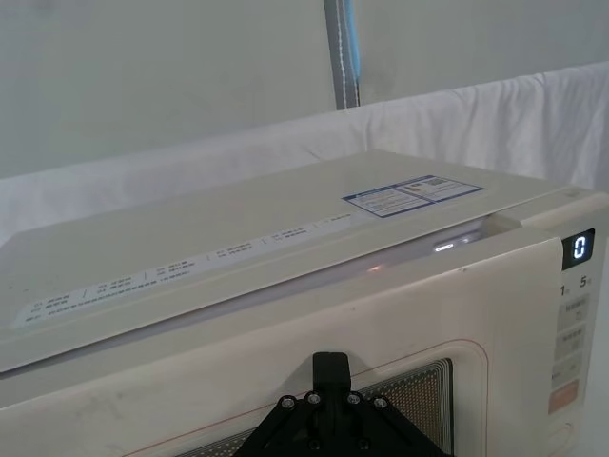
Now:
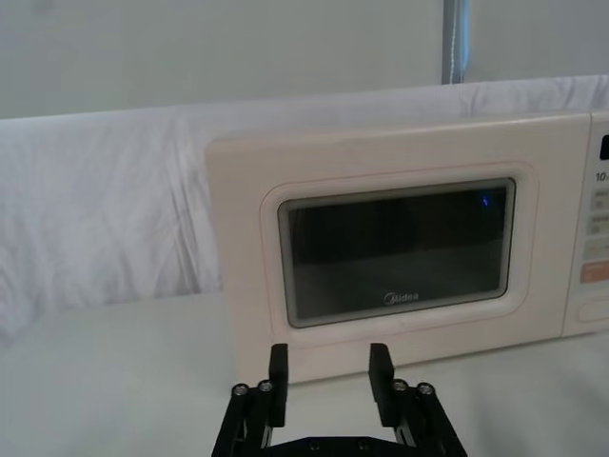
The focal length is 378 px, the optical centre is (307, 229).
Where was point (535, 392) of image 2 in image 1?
out of view
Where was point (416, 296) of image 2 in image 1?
out of view
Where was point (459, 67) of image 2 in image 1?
[351, 74]
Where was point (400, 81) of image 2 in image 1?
[285, 97]
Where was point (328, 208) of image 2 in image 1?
out of view
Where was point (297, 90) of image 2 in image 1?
[157, 123]
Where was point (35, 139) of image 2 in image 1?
out of view
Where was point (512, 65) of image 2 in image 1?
[409, 66]
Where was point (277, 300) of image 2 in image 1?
out of view
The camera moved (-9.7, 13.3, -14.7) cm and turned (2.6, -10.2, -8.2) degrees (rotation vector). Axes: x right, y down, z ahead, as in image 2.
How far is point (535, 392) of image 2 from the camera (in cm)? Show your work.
Match in image 1: out of view, so can't triangulate
Depth by eye ≈ 35.7 cm
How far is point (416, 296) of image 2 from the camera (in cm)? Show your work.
Match in image 1: out of view, so can't triangulate
Depth by eye ≈ 37.6 cm
